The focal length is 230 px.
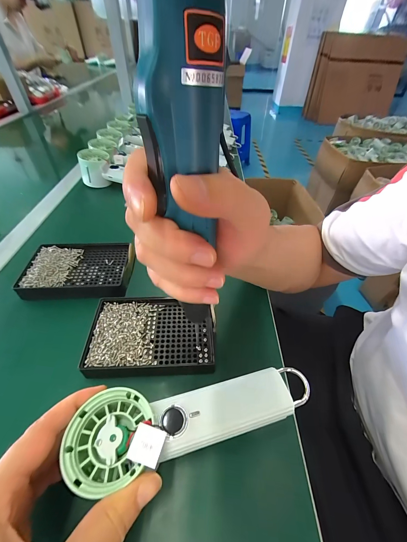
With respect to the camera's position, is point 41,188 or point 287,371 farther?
point 41,188

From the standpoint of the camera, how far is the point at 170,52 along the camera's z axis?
92 millimetres

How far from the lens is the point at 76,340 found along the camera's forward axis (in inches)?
14.00

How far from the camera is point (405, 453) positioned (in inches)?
9.87

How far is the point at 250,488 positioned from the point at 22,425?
10.87 inches

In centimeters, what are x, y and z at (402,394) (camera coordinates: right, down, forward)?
(22.6, 14.1, 26.3)

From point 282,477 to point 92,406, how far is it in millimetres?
174

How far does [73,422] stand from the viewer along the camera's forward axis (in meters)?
0.17

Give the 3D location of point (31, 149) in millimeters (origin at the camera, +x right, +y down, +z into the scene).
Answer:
(-810, -572, 1092)

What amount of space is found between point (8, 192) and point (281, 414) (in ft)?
5.07

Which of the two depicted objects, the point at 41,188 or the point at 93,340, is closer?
the point at 93,340

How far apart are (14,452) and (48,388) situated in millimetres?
214

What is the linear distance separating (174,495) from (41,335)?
0.884 ft

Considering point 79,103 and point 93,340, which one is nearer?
point 93,340

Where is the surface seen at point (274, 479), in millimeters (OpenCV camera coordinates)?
(62, 182, 202)

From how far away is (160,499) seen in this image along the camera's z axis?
18.5cm

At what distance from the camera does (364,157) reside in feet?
5.44

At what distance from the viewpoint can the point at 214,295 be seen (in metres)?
0.16

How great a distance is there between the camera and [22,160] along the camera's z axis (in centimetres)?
110.8

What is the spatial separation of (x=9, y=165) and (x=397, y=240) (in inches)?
58.96

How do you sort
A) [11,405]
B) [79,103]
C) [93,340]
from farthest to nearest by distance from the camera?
[79,103] > [11,405] > [93,340]

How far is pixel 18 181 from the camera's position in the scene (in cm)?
117.0

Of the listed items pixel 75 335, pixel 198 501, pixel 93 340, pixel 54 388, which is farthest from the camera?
pixel 75 335
